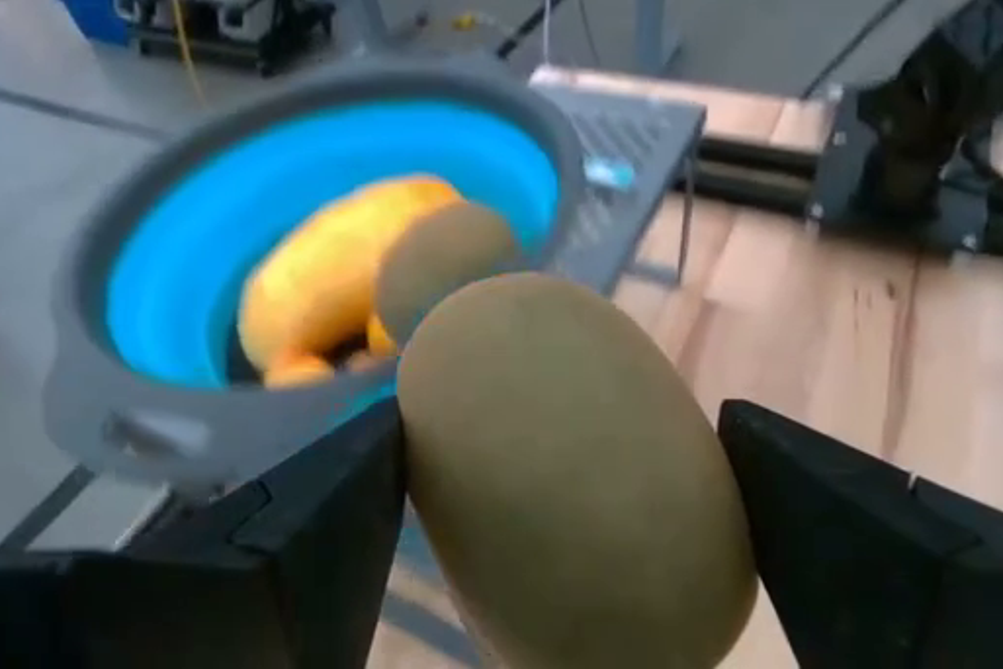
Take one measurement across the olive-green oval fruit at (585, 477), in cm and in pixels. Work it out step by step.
Physical span ≈ 4.6 cm
Opposite edges: (433, 543), (710, 424)
Span in pixels = sqrt((710 - 433)^2 + (543 - 424)^2) = 301 px
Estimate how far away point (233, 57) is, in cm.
280.0
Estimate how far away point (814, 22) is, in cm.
243.6
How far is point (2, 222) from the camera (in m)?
2.283
